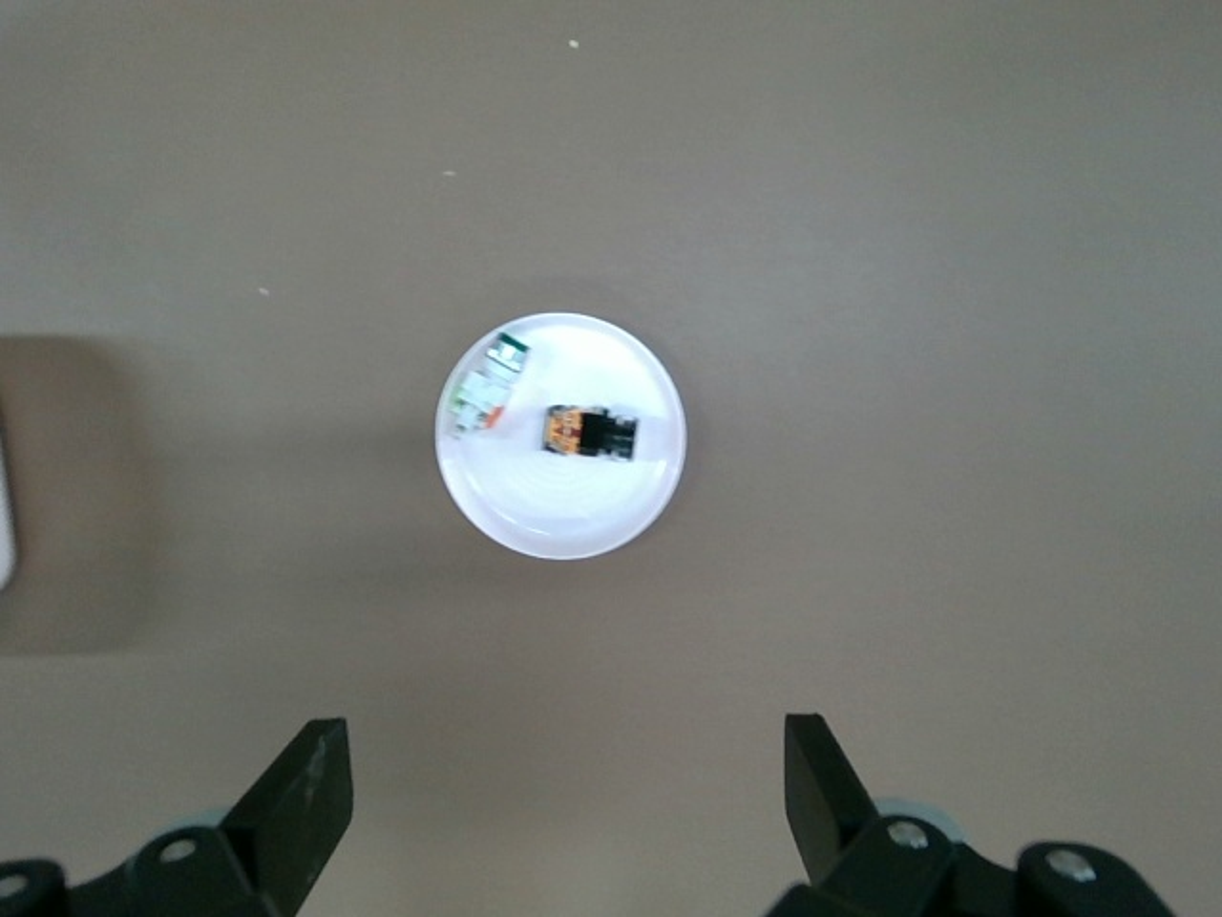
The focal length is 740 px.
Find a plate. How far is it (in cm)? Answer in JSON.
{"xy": [558, 507], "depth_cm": 57.1}
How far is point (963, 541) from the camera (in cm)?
56.7
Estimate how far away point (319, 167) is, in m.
0.54
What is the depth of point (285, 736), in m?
0.61
